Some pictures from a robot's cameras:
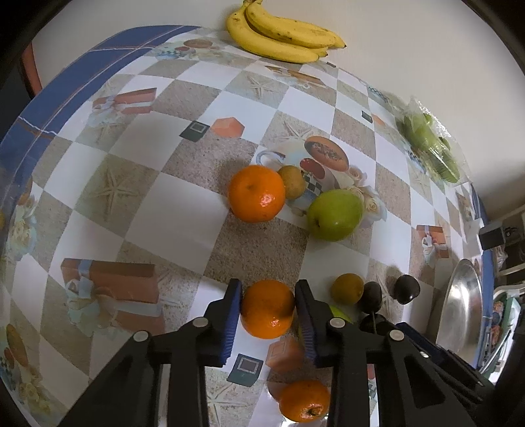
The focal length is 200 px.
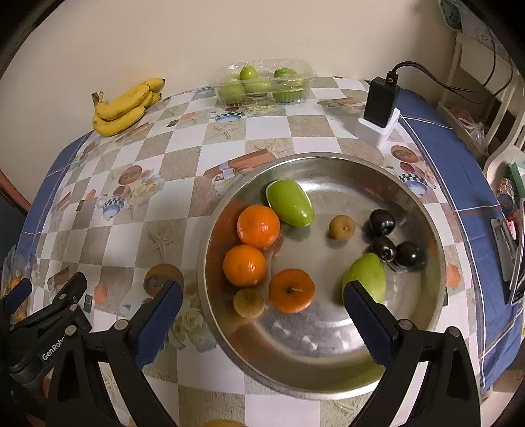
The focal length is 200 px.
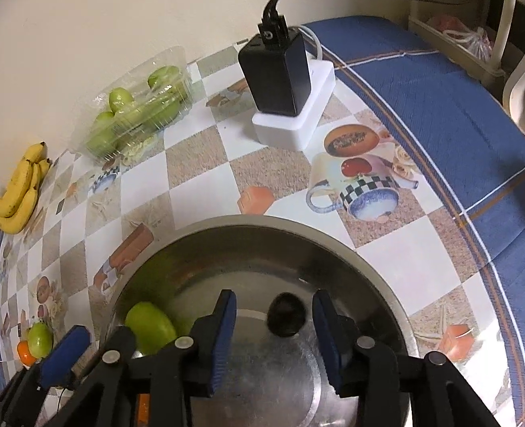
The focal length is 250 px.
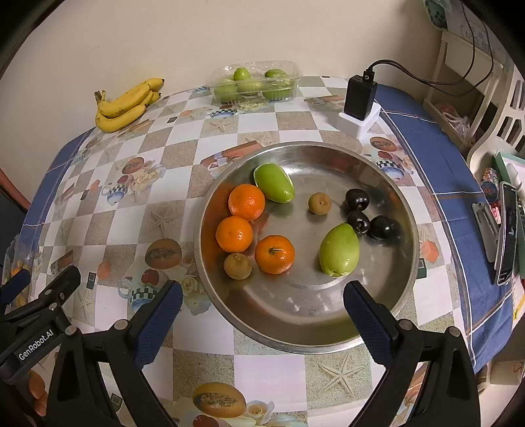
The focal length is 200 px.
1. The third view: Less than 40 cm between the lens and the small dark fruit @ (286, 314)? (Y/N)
Y
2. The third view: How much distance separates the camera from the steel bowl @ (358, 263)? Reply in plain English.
The z-distance from the camera to the steel bowl @ (358, 263) is 13.3 cm.
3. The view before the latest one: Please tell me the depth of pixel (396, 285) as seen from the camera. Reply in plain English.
In camera coordinates, pixel (396, 285) has a depth of 14.9 cm.
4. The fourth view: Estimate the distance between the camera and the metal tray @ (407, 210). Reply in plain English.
The distance from the camera to the metal tray @ (407, 210) is 18.2 cm.
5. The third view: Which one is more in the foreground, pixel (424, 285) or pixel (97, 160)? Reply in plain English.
For pixel (424, 285) versus pixel (97, 160), closer to the camera is pixel (424, 285).
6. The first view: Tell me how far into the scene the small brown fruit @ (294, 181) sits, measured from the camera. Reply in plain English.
The small brown fruit @ (294, 181) has a depth from the camera of 14.6 cm.
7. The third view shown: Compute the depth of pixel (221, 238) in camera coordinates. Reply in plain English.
The photo places pixel (221, 238) at a depth of 17.2 cm.
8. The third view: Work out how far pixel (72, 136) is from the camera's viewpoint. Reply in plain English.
Measured from the camera, pixel (72, 136) is 26.7 cm away.
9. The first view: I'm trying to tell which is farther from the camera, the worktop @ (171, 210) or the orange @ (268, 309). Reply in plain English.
Comparing the orange @ (268, 309) and the worktop @ (171, 210), the more distant object is the worktop.
